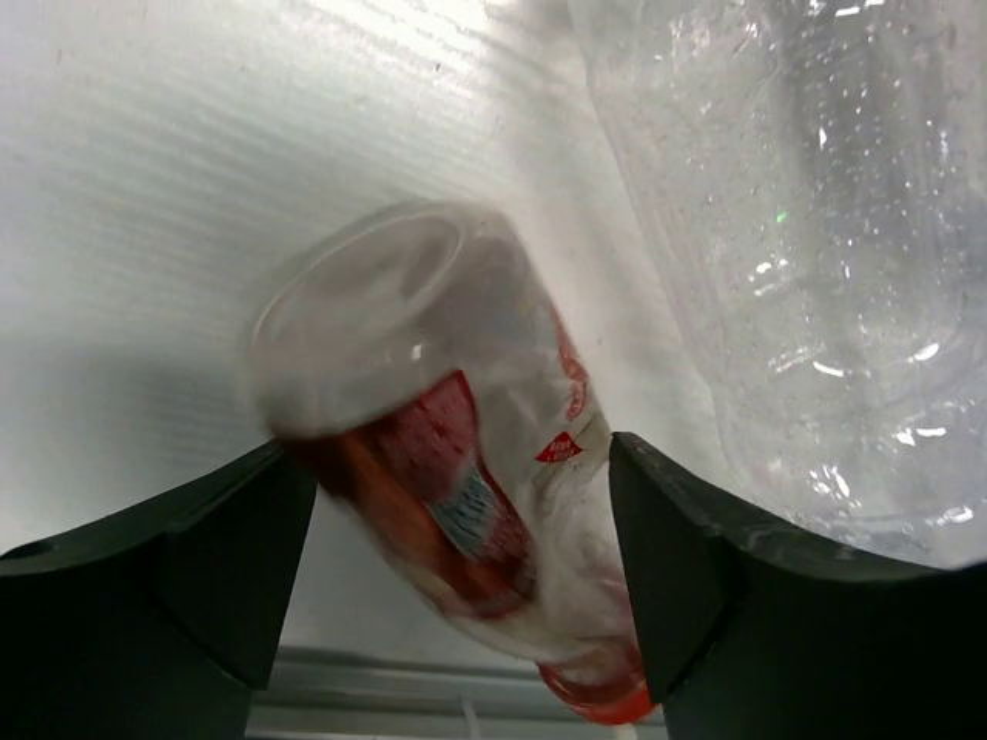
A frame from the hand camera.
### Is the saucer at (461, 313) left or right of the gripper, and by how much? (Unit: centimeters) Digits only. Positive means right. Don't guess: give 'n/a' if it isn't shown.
n/a

